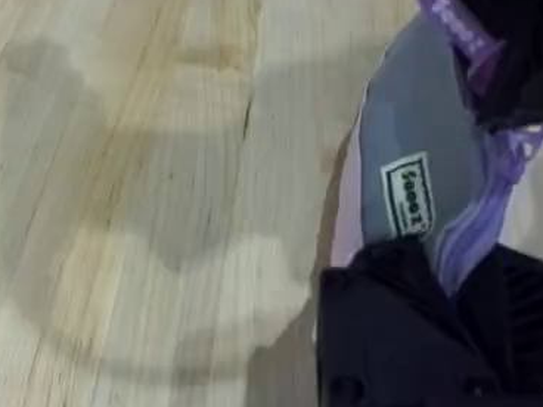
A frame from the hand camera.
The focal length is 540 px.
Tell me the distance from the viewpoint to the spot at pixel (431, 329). 0.142 m
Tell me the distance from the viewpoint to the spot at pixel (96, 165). 0.281 m
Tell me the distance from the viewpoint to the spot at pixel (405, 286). 0.163 m
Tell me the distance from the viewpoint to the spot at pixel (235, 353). 0.242 m
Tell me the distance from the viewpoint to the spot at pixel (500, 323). 0.150 m
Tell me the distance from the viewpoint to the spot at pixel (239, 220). 0.276 m
